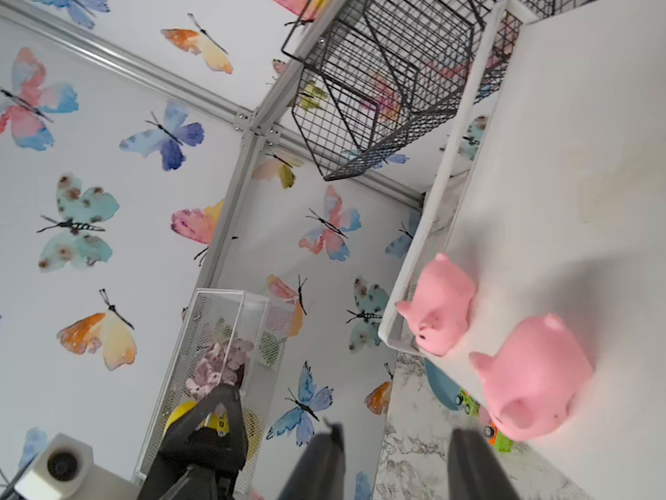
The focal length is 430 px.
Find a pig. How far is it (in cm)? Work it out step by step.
Position in the image: (535, 373)
Opposite edges: (488, 406), (581, 348)
Size in pixels = sqrt((581 - 488)^2 + (406 - 348)^2) = 110 px
Real size: about 4.0 cm
Depth = focal length * real size / size in pixels = 430 * 4.0 / 110 = 15.6 cm
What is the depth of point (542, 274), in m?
0.193
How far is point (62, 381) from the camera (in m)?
0.660
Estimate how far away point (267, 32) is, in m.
0.622
